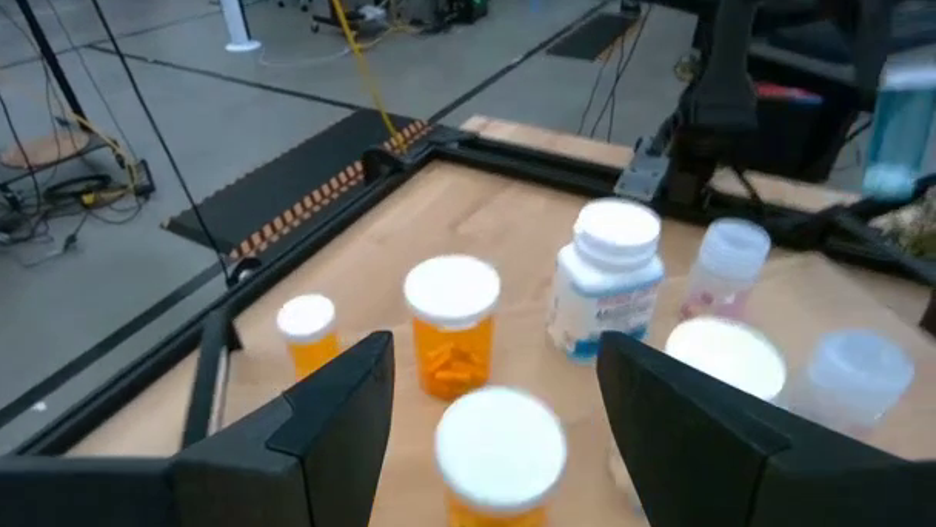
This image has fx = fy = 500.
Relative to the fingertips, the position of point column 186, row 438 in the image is lower.
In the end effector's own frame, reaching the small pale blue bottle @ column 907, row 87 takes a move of 218 mm right, 57 mm up and 165 mm forward.
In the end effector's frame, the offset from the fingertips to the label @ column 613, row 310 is 74 mm right, 51 mm down and 135 mm forward.
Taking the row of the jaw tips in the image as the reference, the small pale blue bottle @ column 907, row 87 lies above it.
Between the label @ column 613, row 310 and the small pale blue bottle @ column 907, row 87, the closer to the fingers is the label.
